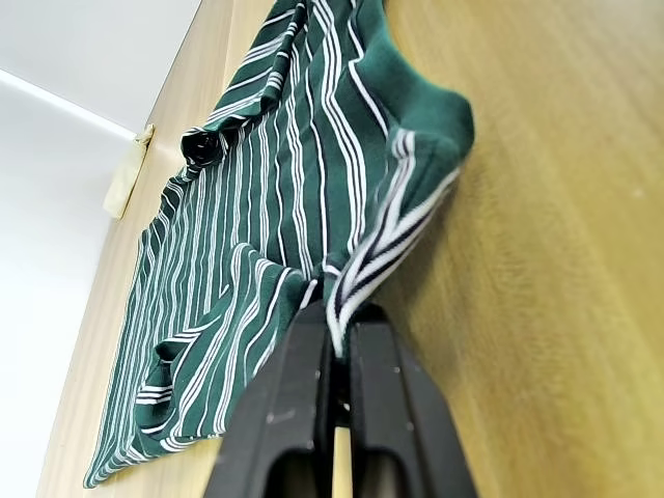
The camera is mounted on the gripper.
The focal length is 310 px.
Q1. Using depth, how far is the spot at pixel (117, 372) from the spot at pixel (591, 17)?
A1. Close to 0.489 m.

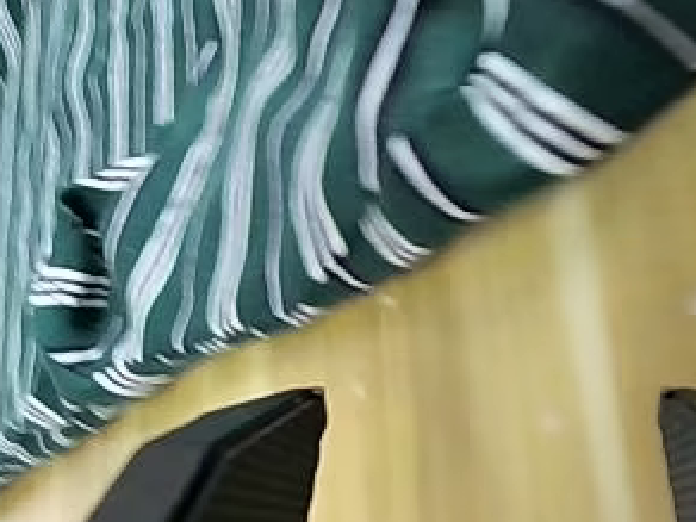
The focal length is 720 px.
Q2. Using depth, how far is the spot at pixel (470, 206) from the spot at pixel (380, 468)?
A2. Close to 0.065 m.

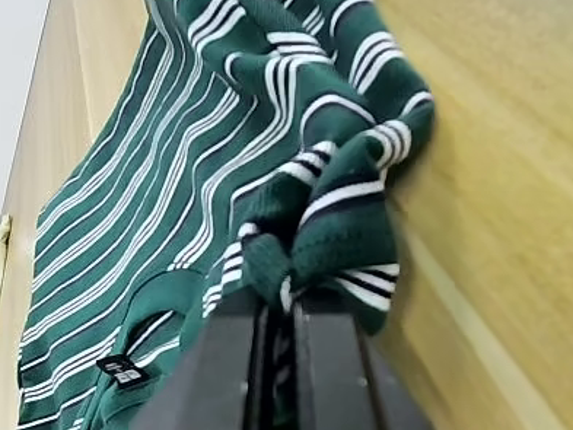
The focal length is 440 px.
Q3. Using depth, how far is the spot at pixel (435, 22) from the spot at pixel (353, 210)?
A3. Close to 0.063 m.

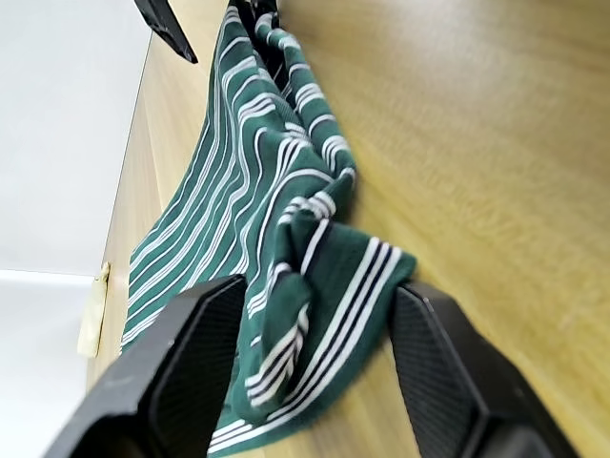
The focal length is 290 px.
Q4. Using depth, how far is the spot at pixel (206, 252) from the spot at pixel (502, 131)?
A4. Close to 0.190 m.

